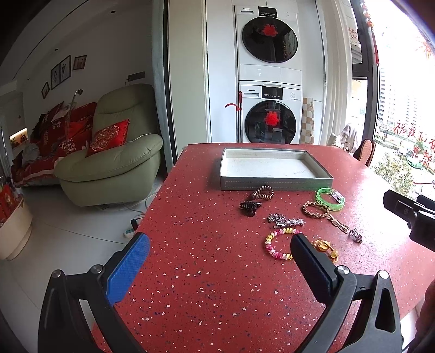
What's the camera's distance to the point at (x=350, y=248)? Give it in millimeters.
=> Roughly 213 mm from the viewpoint.
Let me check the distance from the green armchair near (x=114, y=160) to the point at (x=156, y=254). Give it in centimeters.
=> Around 96.3 cm.
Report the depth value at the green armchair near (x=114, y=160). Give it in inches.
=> Somewhere near 37.3 in.
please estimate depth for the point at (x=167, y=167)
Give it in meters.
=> Close to 1.397 m.
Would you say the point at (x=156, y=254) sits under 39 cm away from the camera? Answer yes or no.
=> Yes
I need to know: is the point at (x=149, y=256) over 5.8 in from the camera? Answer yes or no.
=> Yes
